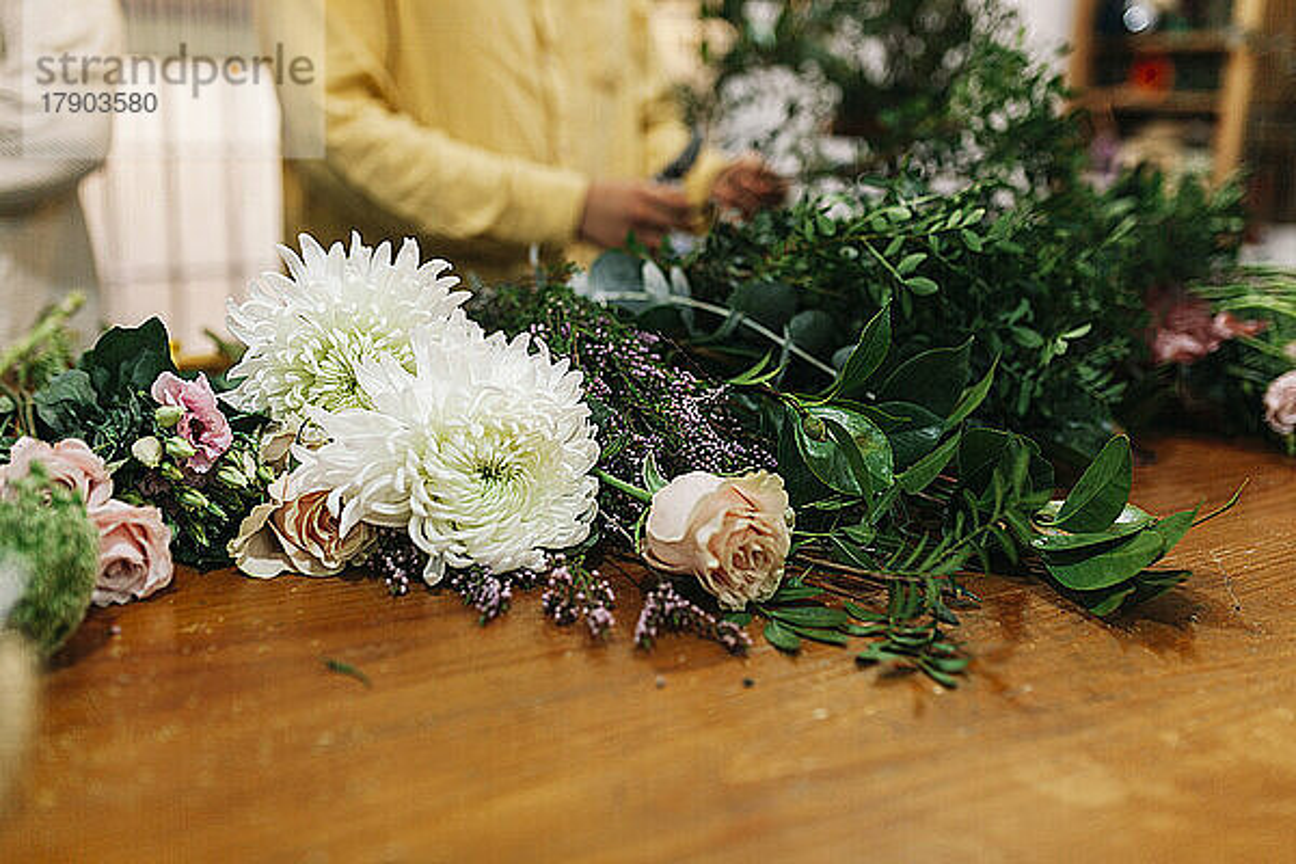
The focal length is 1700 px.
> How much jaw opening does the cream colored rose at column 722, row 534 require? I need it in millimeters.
60mm.
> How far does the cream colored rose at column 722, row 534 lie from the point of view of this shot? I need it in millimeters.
702mm.
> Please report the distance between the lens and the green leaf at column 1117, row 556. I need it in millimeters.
737mm.
